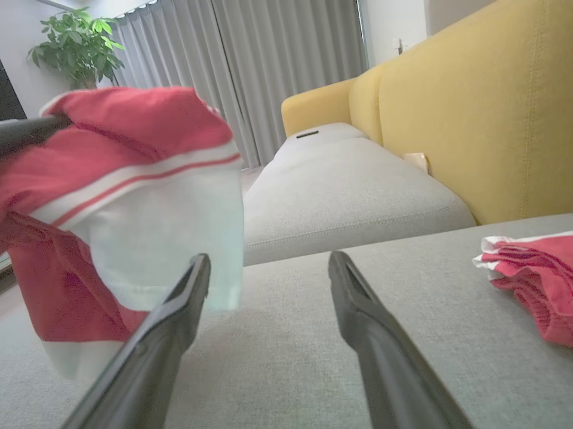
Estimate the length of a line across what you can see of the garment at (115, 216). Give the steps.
Physical size ≈ 17.7 cm
Edges: (14, 268), (239, 155)
Size in pixels = √((239 - 14)² + (268 - 155)²) = 252 px
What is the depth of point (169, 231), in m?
0.198
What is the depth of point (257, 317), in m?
0.309
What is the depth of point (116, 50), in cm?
308.7
